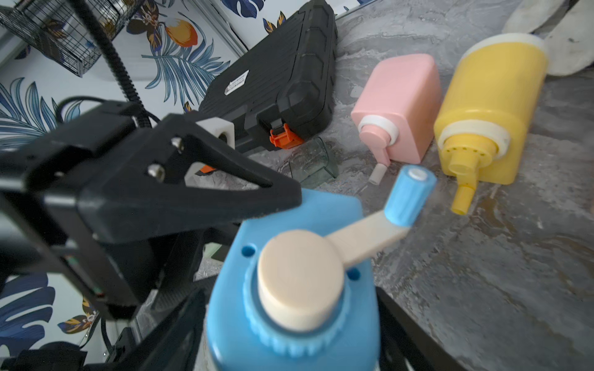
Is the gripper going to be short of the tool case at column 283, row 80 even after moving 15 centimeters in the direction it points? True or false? True
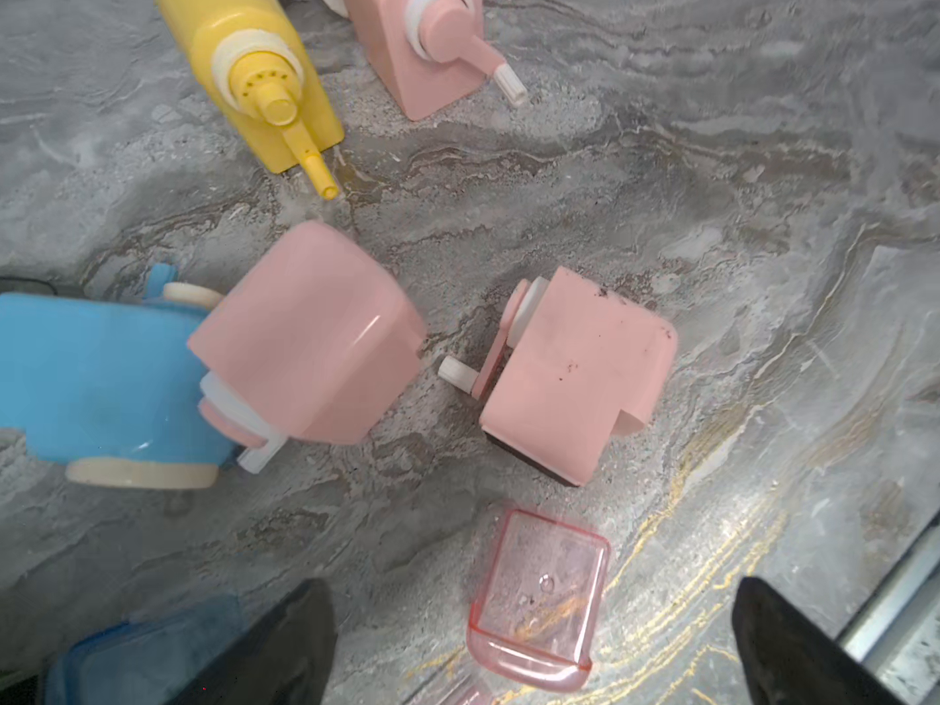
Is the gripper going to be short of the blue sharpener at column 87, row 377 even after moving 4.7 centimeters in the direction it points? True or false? True
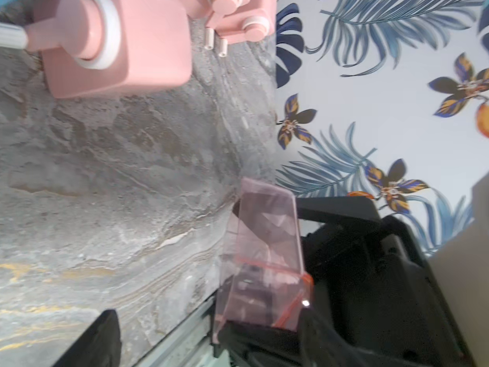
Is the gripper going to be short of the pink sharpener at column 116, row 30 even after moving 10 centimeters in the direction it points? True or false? False
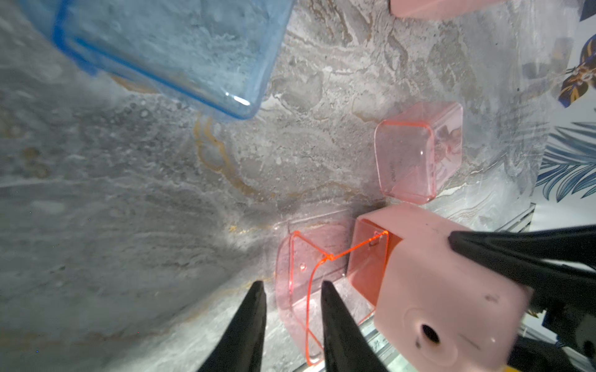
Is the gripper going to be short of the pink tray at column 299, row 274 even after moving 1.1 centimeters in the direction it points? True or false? True
